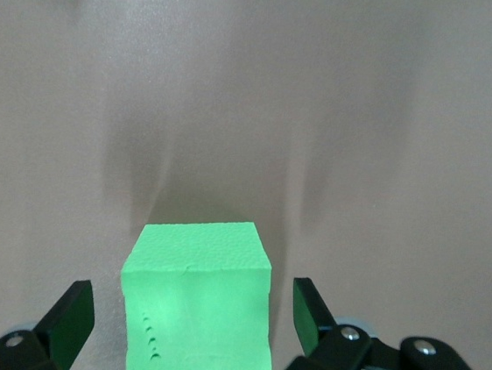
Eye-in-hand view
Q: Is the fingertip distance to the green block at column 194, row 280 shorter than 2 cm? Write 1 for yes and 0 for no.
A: 0
